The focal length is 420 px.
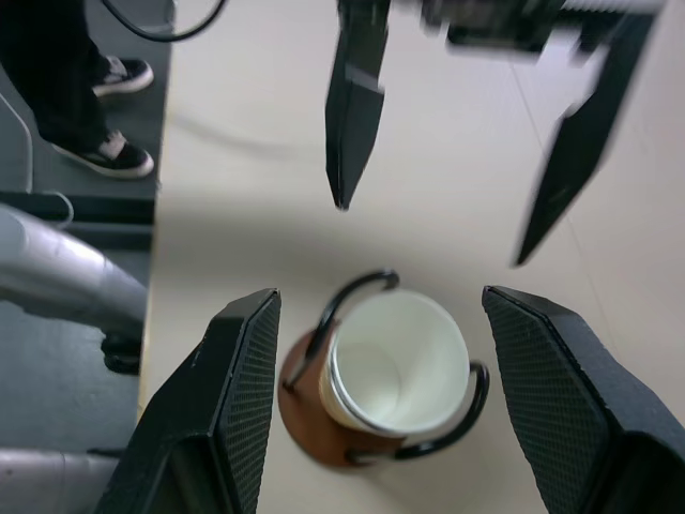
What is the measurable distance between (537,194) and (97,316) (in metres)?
0.514

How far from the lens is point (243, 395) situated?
0.069 meters

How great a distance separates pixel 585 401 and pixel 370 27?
14.2 centimetres

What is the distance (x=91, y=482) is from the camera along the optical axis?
481 mm

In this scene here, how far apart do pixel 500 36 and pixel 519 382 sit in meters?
0.112

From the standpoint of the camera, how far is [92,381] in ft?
3.072

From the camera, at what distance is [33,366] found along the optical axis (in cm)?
91.8

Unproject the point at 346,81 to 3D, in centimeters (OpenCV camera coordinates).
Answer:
(0.2, -6.6, 15.3)

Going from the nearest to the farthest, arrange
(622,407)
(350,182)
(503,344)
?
1. (622,407)
2. (503,344)
3. (350,182)

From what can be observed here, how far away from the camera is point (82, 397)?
3.016 ft

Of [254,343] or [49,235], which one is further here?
[49,235]

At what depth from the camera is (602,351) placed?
70 mm

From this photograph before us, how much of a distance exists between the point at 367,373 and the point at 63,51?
38.61 inches

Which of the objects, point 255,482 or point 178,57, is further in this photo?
point 178,57

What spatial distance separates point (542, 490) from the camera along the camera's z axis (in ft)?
0.250

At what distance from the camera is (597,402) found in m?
0.062

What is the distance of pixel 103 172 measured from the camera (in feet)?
3.584

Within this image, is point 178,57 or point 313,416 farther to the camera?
point 178,57

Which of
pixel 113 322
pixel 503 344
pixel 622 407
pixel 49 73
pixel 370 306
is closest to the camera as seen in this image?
pixel 622 407

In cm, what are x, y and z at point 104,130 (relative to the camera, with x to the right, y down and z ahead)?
(-59.3, -33.5, 104.6)

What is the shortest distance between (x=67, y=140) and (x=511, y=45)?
1.137 m

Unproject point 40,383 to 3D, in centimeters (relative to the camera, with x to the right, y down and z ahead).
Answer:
(-65.5, 26.2, 91.0)

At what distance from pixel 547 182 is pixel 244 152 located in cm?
28.8
